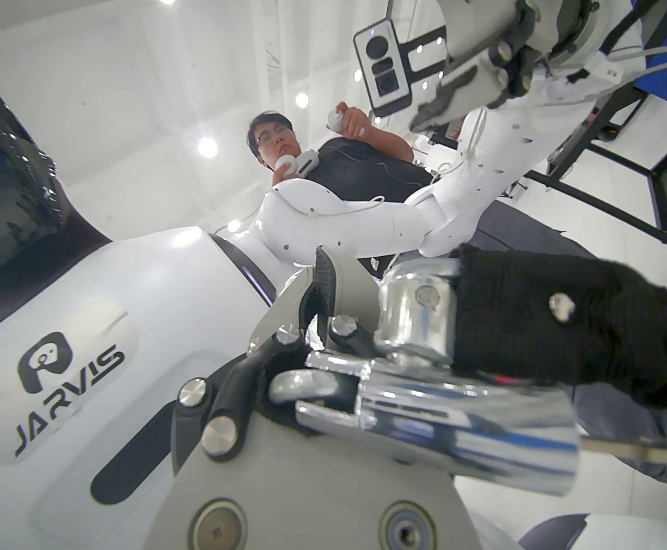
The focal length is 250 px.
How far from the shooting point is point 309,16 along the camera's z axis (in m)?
3.164

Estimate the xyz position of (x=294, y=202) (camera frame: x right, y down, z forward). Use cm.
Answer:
(-3.5, -7.1, 29.8)

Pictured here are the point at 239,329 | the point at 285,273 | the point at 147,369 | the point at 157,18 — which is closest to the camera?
the point at 147,369

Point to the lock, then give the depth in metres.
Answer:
(443, 417), 0.046 metres

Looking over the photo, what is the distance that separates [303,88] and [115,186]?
2848 mm

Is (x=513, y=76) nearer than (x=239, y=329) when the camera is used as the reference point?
Yes

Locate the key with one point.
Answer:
[625,447]

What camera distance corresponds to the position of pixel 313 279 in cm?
10.1

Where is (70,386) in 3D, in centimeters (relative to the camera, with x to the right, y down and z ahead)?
(-13.9, 6.9, 12.9)

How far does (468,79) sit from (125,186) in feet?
12.703

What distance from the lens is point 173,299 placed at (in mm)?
178

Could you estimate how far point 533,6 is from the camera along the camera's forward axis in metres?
0.105

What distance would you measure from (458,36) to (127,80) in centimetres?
366.5

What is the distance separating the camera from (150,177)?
3102mm

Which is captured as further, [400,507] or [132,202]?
[132,202]

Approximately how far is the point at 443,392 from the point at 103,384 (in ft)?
0.573

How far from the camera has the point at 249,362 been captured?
72 mm

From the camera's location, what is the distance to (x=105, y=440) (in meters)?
0.129

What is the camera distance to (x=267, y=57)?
3.170 meters
